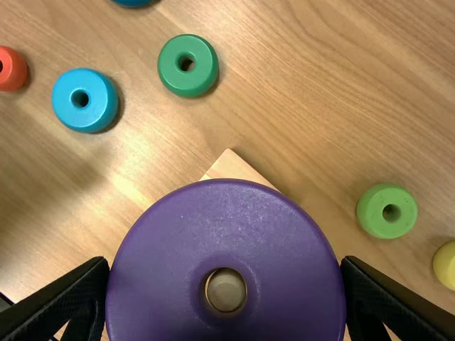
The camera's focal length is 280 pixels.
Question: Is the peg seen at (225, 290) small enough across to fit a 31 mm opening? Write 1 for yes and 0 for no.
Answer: 1

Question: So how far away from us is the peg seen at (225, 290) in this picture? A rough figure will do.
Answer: Approx. 9 cm

